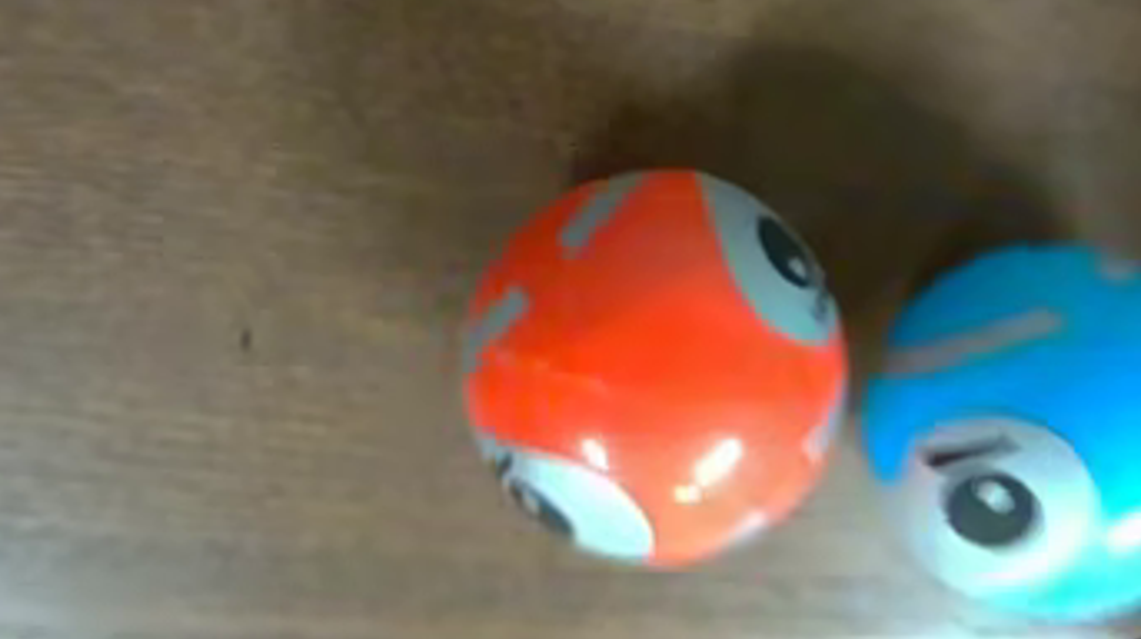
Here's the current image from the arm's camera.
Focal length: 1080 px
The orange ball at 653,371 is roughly 5.4 centimetres across.
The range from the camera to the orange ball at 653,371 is 14.4 centimetres.
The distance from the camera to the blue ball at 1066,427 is 15.0 centimetres.
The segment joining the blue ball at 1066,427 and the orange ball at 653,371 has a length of 5.9 centimetres.
